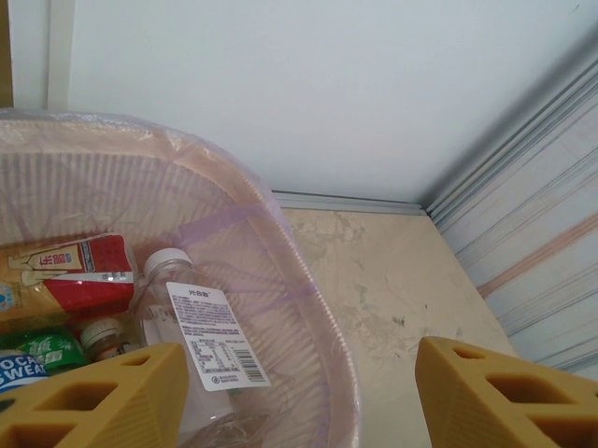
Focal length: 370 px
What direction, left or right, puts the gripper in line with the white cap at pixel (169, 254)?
Left
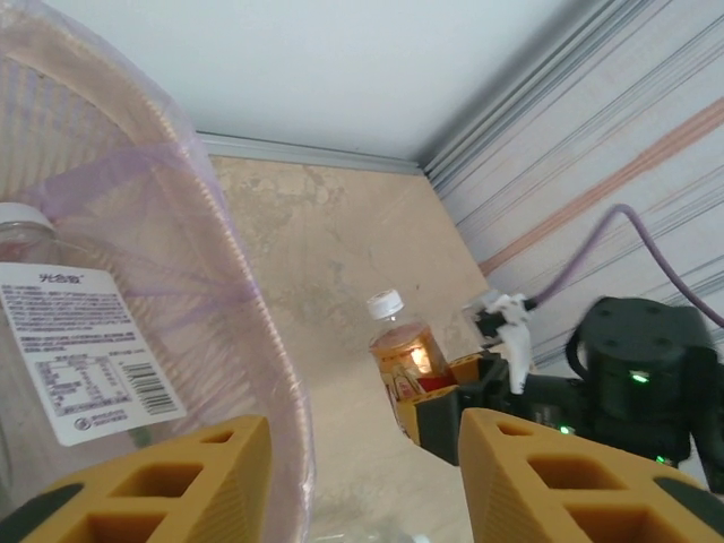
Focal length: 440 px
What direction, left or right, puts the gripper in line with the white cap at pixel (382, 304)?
Right
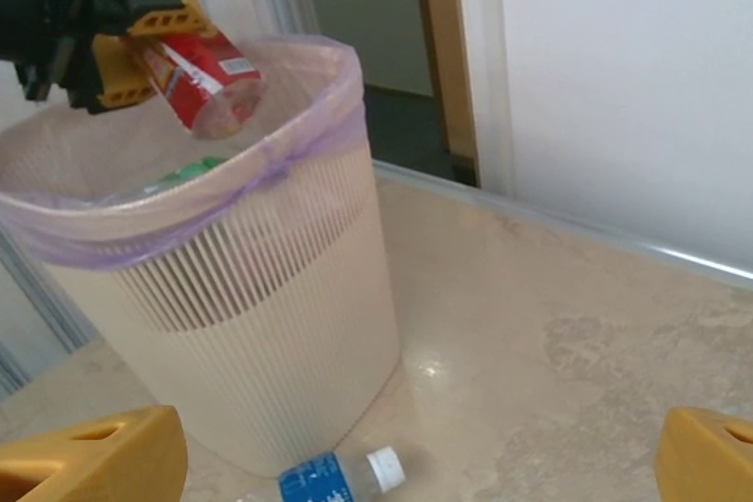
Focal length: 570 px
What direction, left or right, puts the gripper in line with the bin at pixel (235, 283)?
Left
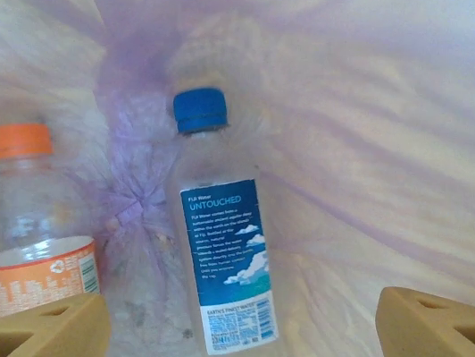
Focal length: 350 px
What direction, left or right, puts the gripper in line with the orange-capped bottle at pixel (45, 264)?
Left
